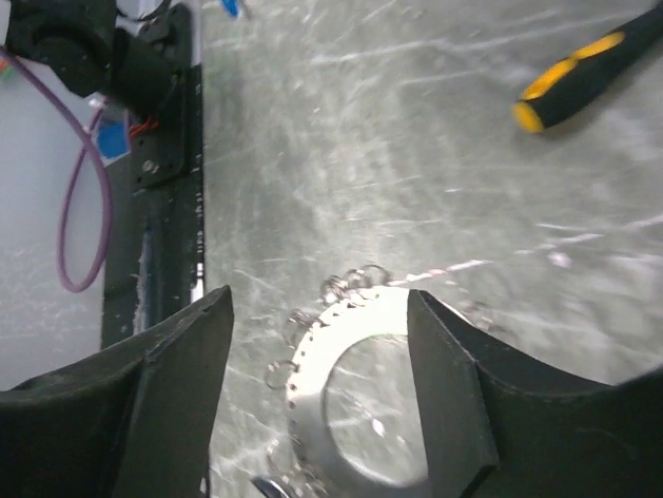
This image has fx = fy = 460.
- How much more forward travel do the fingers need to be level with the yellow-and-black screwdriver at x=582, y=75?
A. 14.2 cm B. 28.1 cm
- A.
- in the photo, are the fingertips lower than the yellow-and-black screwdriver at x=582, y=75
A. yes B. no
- A.
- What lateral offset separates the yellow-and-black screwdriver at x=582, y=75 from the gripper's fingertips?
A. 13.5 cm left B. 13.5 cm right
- B.
